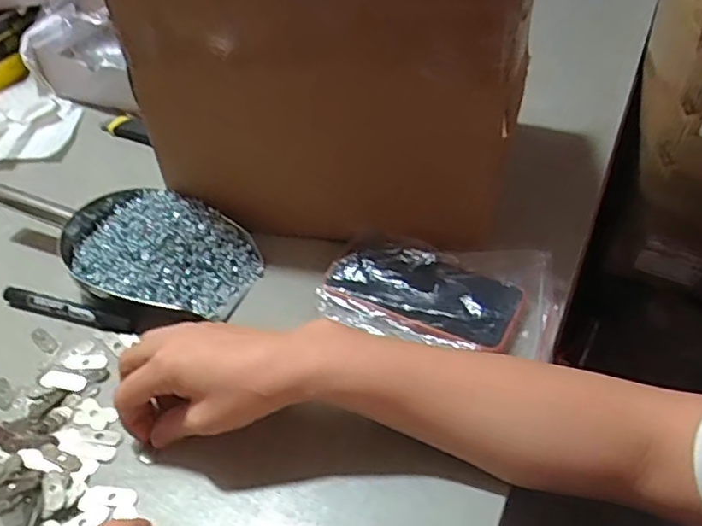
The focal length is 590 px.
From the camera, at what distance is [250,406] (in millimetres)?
364

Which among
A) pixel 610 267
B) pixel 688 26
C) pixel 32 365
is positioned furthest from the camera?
pixel 610 267

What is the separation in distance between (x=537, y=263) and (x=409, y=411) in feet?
0.655

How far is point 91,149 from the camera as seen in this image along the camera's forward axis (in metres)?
0.705

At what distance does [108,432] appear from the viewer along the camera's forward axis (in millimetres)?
426

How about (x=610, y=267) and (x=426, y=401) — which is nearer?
(x=426, y=401)

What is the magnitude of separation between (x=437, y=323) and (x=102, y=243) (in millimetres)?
303

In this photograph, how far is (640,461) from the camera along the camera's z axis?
1.173 feet

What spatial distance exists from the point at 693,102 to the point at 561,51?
562 mm

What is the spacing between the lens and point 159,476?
402 millimetres

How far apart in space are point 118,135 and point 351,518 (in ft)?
1.826

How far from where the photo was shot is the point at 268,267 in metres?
0.542

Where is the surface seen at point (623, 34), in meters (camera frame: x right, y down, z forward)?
(0.519, -0.436, 1.150)

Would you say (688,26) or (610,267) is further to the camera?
(610,267)

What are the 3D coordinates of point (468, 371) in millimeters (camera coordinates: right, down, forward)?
(75, 70, 382)

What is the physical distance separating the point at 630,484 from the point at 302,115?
0.369 metres

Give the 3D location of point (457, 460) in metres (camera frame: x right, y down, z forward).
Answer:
(0.069, 0.129, 0.388)

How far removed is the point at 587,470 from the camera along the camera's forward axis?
0.363 metres

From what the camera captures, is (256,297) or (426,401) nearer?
(426,401)

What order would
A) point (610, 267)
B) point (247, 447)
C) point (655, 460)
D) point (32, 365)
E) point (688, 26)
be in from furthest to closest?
point (610, 267) > point (688, 26) > point (32, 365) > point (247, 447) > point (655, 460)

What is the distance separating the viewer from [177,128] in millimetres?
532

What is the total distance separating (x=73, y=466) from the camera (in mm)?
401

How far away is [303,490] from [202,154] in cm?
32.0
